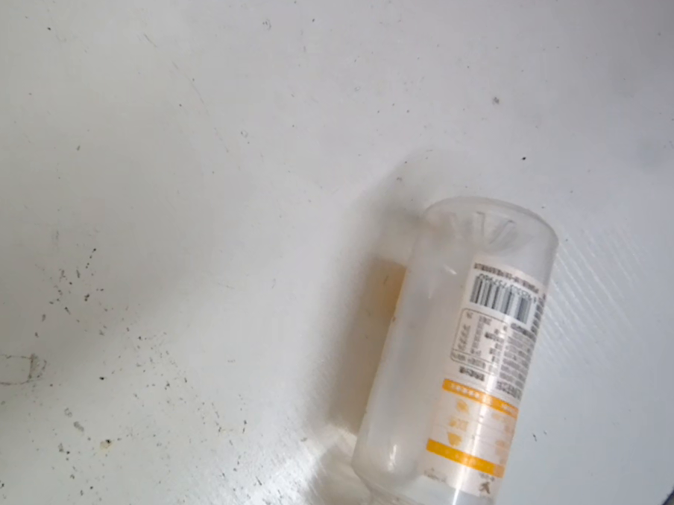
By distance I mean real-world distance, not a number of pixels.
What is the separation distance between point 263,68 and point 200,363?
13.3 cm

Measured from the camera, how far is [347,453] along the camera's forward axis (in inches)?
9.29

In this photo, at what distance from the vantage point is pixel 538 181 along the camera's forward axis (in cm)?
29.3

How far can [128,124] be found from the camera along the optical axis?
21.0 centimetres

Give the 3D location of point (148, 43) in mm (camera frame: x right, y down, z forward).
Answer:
(-86, -89, 216)

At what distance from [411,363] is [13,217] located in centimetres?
17.3

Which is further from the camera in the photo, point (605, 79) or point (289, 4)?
point (605, 79)

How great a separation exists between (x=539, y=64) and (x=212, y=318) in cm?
22.1

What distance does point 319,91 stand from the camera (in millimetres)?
247

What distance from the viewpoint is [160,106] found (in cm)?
21.6

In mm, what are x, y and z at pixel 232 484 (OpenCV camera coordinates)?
(-47, 96, 213)

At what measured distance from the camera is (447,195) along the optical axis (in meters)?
0.270

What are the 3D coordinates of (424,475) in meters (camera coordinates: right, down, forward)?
(0.030, 0.077, 0.192)

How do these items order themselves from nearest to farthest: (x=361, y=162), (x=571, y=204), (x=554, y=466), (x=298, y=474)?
(x=298, y=474), (x=361, y=162), (x=554, y=466), (x=571, y=204)

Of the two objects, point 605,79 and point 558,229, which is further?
point 605,79

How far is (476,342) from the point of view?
0.203m

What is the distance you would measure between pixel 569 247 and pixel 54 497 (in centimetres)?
27.8

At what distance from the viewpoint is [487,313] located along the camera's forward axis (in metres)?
0.206

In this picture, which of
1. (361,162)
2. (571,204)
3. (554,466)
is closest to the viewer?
(361,162)

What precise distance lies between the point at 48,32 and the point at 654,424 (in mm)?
360

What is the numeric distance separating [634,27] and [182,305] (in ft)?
0.986

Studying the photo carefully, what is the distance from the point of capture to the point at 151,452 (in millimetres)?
201

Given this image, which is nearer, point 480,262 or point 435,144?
point 480,262
